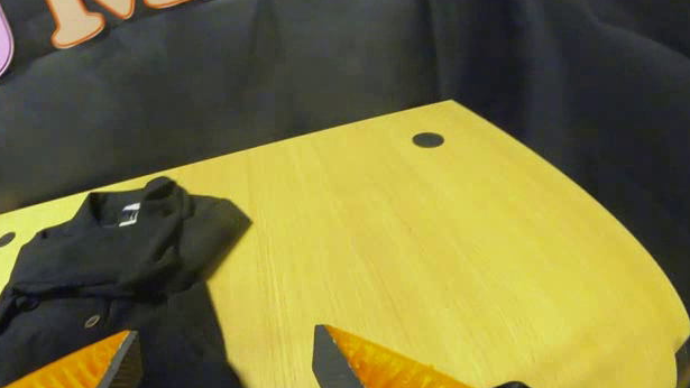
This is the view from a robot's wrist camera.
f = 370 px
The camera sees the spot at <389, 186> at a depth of 49.0 centimetres.
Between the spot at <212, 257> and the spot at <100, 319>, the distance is 14.5 centimetres.
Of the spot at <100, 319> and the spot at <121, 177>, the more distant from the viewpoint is the spot at <121, 177>.
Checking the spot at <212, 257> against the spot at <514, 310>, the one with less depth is the spot at <514, 310>.
